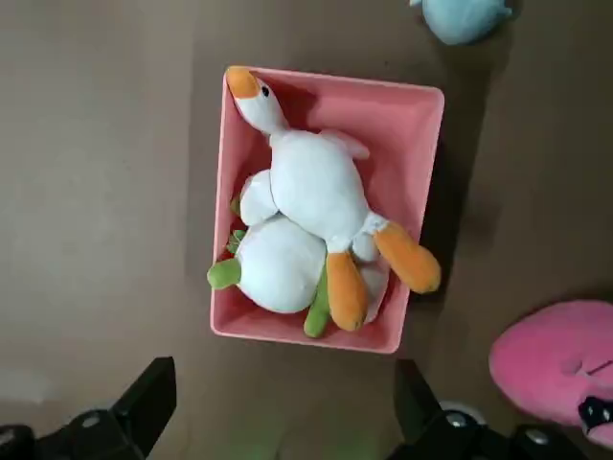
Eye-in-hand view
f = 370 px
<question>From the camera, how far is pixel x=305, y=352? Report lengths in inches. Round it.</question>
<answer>23 inches.</answer>
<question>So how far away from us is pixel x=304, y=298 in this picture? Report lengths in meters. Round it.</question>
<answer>0.45 meters.</answer>
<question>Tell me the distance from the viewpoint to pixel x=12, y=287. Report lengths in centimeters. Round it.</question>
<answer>58 centimeters.</answer>
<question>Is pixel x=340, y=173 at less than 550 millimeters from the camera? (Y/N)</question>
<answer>Y.</answer>
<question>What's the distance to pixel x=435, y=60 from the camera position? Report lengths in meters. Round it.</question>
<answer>0.48 meters.</answer>
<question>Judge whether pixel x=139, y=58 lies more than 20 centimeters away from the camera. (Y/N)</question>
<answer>Y.</answer>
